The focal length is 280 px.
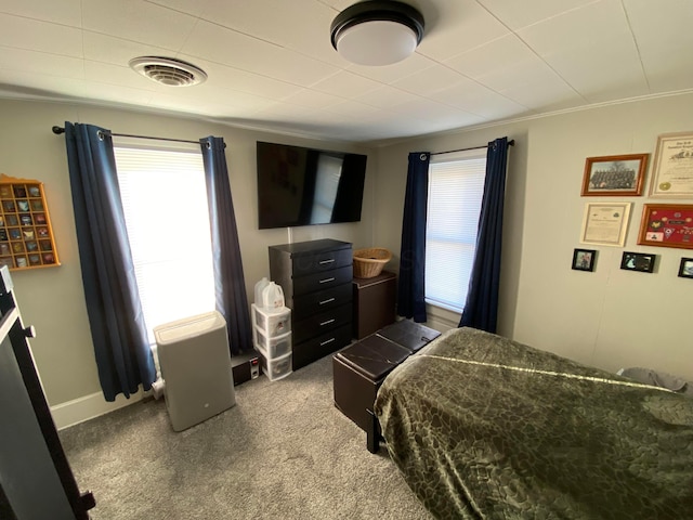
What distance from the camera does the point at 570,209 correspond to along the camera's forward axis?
2.13 meters

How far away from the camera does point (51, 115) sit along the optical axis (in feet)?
5.71

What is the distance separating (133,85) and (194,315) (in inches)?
63.5

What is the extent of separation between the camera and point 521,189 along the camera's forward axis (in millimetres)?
2402

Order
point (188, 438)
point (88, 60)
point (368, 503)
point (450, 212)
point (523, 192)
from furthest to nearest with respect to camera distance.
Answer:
point (450, 212) > point (523, 192) > point (188, 438) > point (368, 503) > point (88, 60)

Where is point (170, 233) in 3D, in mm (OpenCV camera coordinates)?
(-1443, -218, 2268)

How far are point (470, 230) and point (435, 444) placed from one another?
2094mm

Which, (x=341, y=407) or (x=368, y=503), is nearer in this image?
(x=368, y=503)

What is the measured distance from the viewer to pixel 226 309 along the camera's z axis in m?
2.52

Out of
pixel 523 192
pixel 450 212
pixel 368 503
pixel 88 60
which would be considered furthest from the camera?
pixel 450 212

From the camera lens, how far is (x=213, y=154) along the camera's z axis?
228cm

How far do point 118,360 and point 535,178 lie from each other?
351 centimetres

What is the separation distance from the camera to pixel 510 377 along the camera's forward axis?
1.58 m

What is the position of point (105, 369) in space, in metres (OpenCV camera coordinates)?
(-1.74, 0.79, 2.00)

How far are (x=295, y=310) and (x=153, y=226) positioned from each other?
1336 millimetres

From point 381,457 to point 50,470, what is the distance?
1.59 metres

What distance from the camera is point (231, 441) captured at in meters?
1.88

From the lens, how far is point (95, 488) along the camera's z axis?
1588mm

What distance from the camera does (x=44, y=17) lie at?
918 mm

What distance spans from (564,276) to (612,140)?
101 centimetres

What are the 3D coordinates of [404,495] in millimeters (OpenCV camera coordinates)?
(320, 1302, 1528)

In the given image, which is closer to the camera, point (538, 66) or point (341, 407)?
point (538, 66)

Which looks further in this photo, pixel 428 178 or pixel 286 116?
pixel 428 178
